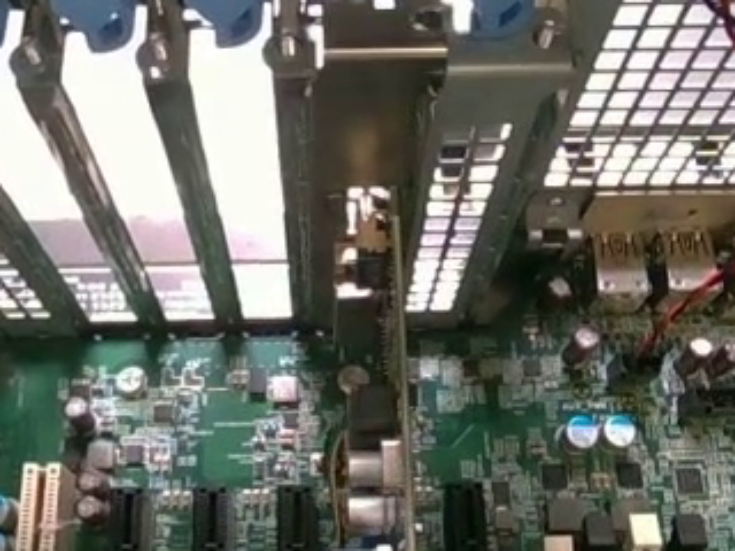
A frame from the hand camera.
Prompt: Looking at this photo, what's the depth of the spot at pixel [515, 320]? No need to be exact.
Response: 0.25 meters

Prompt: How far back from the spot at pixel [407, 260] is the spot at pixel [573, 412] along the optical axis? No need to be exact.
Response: 0.03 meters

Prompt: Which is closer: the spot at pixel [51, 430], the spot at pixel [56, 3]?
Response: The spot at pixel [56, 3]

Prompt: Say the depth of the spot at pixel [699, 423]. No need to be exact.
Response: 0.24 meters

